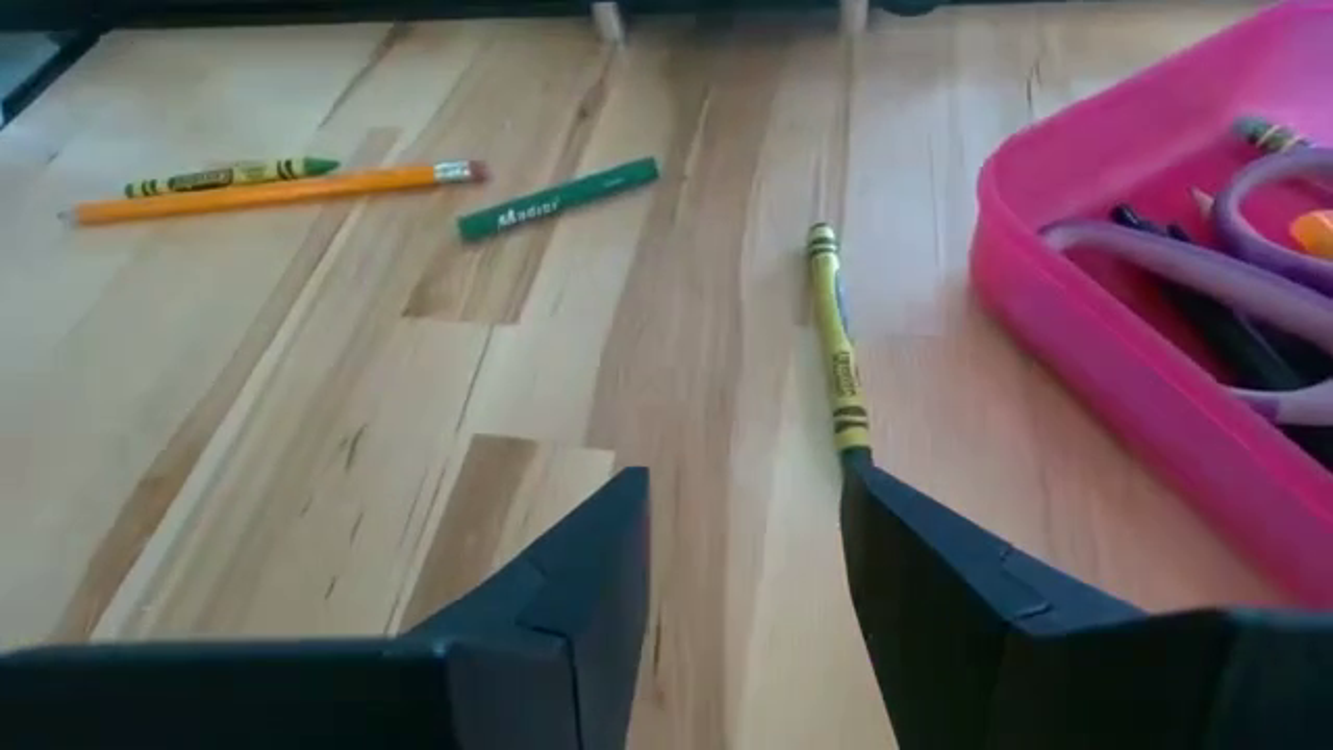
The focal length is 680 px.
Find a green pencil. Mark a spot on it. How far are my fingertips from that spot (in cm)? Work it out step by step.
Where the fingertips would meet: pixel (742, 495), depth ≈ 10.9 cm
Green pencil: pixel (559, 201), depth ≈ 24.4 cm
Forward = object depth - fingertip depth = 24.4 - 10.9 = 13.5 cm
Right of the fingertips ≈ -5.3 cm
Down from the fingertips ≈ -8.3 cm
Distance = √(forward² + right² + down²) = √(13.5² + (-5.3)² + (-8.3)²) = 16.7 cm
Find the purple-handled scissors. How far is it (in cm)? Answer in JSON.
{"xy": [1229, 246], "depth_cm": 17.8}
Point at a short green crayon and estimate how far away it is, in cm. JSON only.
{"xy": [230, 178], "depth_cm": 27.8}
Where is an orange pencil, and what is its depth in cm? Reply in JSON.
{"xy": [271, 192], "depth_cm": 27.2}
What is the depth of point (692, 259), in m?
0.224
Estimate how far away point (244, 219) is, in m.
0.270
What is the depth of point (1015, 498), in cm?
16.7
